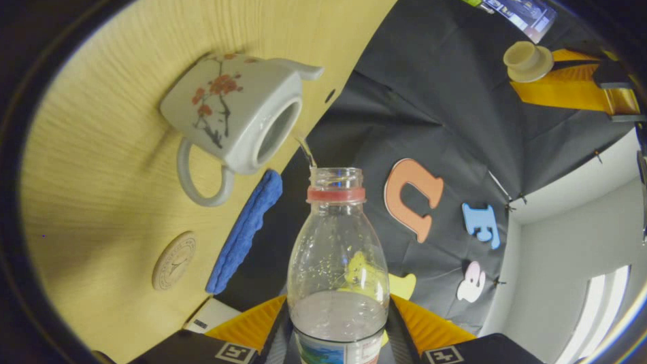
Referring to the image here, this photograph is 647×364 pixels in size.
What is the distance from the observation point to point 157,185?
6.35 inches

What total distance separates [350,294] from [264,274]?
24.07 inches

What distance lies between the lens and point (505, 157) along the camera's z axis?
0.968 metres

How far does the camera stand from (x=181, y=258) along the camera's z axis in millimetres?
246

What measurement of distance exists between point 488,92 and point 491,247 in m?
1.003

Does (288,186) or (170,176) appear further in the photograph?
(288,186)

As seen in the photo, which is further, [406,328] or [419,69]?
[419,69]

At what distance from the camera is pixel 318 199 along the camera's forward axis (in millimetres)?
116

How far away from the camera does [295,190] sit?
735mm

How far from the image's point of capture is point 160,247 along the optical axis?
0.630 ft

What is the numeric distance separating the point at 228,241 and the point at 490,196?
1462 mm

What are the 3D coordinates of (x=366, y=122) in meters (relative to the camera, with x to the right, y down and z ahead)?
(0.184, -0.300, 0.927)

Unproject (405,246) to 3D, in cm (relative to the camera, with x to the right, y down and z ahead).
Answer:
(32.0, 28.6, 78.4)

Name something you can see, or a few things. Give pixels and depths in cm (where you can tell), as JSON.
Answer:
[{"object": "teapot lid", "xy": [526, 60]}, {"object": "clear water bottle", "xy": [336, 272]}, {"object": "round coaster", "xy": [173, 261], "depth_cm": 22.2}, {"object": "open white teapot", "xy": [233, 116]}]

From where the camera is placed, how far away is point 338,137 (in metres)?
0.852

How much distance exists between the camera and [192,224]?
262 millimetres

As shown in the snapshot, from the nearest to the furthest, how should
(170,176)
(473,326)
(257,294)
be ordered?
(170,176)
(257,294)
(473,326)

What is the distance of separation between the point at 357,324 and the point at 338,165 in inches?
28.87
